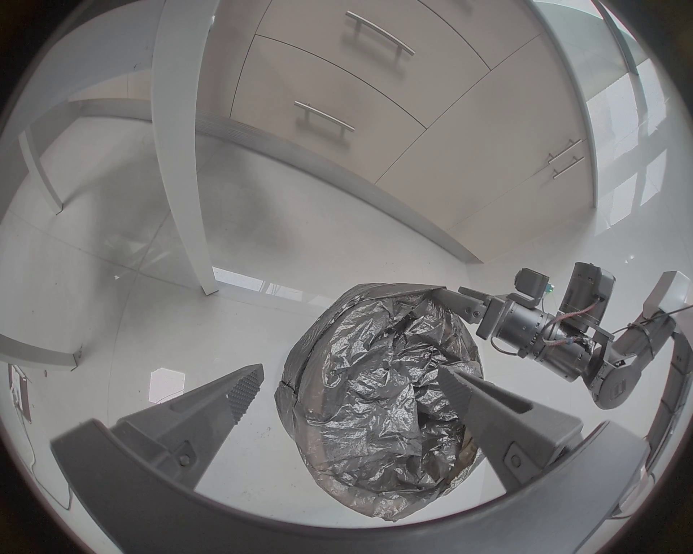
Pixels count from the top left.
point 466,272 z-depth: 978 mm
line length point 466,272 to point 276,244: 1040 mm
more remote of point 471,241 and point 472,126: point 471,241
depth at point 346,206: 605 mm
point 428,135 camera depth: 381 mm
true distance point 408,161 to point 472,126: 202 mm
